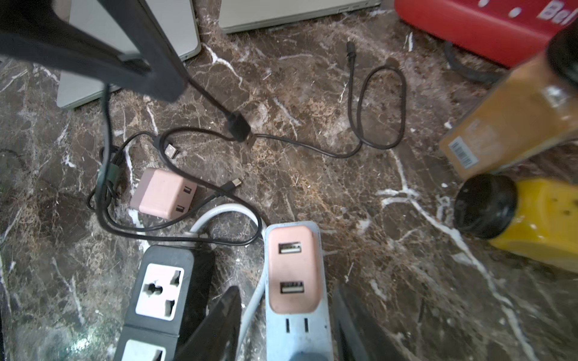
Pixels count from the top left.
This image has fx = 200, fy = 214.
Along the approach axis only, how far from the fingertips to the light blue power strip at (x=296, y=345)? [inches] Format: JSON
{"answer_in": 0.4}
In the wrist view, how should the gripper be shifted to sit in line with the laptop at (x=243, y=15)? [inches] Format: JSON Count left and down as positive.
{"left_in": 2.4, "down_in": -5.9}
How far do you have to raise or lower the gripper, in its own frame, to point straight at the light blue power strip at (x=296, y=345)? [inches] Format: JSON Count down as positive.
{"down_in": 2.5}
